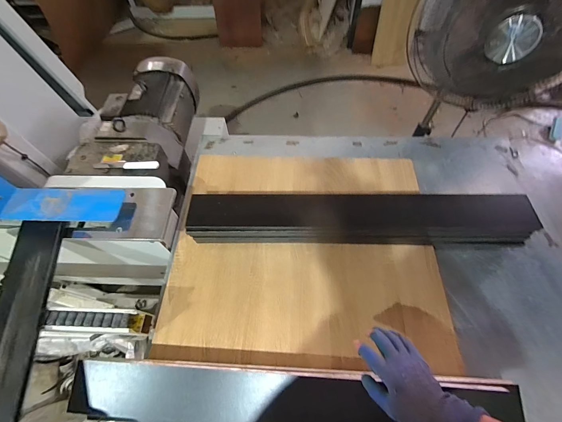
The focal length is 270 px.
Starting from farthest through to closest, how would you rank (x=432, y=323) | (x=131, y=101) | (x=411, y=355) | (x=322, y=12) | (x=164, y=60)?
(x=322, y=12), (x=164, y=60), (x=131, y=101), (x=432, y=323), (x=411, y=355)

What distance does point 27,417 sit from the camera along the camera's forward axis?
0.96 metres

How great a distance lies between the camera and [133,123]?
771mm

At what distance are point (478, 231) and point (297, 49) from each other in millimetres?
2207

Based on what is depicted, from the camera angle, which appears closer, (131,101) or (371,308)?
(371,308)

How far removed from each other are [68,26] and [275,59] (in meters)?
1.59

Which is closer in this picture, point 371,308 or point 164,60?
point 371,308

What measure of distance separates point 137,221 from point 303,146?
52.5cm

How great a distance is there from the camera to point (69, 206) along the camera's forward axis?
0.58 metres

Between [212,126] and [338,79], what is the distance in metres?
1.41

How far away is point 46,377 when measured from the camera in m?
1.05

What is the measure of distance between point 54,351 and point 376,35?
9.033 ft

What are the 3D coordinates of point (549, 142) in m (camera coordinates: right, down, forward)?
(1.864, -0.472, 1.853)

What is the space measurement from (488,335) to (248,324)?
1.721ft

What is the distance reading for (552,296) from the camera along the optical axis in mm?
620

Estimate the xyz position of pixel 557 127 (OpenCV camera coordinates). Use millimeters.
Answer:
(1972, -597, 1907)

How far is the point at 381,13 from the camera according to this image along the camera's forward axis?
1997mm

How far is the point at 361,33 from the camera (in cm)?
216.0

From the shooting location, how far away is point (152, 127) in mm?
790

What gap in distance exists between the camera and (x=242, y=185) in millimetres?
774

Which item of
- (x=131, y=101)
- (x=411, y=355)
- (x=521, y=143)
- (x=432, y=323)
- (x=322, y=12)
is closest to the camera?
(x=411, y=355)

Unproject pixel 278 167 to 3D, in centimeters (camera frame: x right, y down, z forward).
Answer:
(-0.8, -13.2, 80.7)

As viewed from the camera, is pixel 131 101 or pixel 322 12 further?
pixel 322 12
